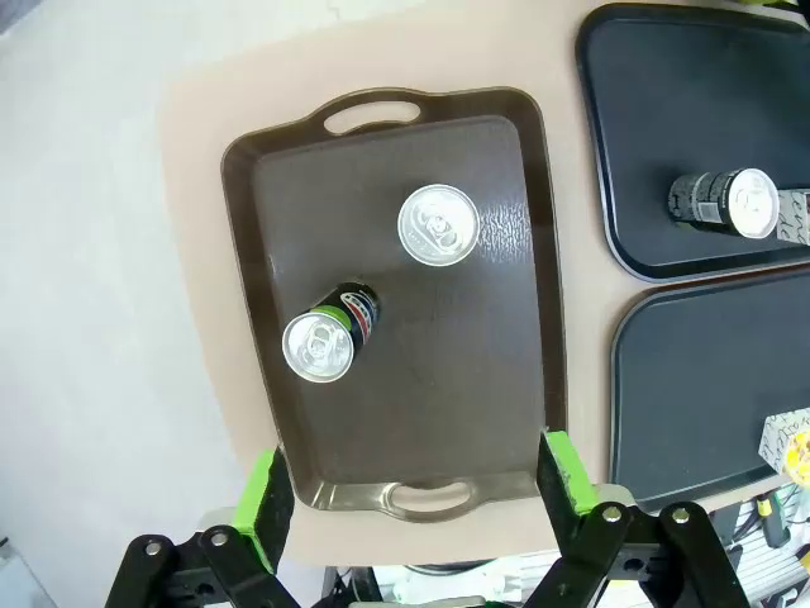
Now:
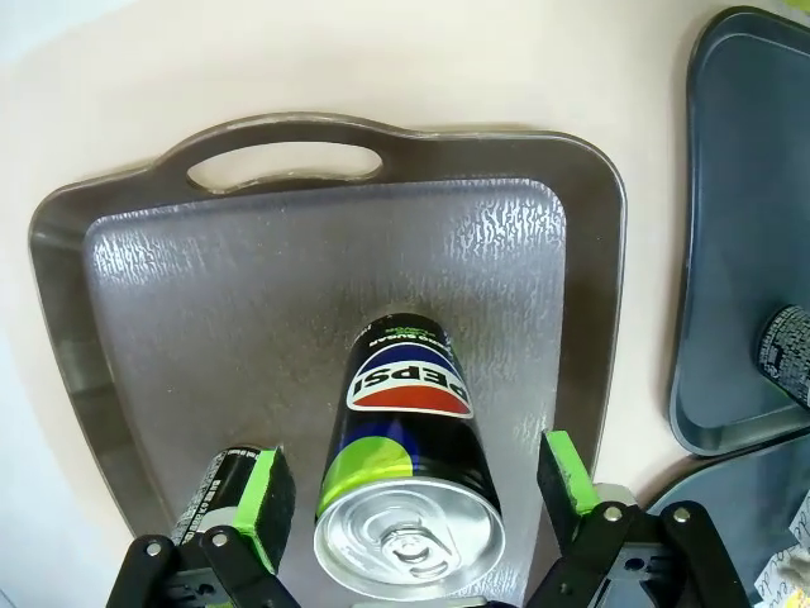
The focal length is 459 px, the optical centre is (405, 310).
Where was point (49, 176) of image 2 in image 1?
[228, 135]
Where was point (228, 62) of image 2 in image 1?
[338, 72]
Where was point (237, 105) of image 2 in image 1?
[345, 93]
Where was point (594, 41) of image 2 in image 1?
[521, 43]
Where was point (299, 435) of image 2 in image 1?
[382, 273]
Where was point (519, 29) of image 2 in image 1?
[482, 43]
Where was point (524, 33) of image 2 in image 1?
[484, 45]
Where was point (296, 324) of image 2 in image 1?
[381, 202]
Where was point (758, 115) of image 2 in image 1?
[632, 64]
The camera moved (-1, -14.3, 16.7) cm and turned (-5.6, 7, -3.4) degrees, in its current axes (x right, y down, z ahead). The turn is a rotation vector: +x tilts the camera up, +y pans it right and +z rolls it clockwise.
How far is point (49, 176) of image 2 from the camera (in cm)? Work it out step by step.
In image 1: (228, 135)
Lens distortion: too large to triangulate
Depth: about 19.0 cm
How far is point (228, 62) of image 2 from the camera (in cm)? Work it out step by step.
In image 1: (338, 72)
Lens distortion: too large to triangulate
Depth: about 17.7 cm
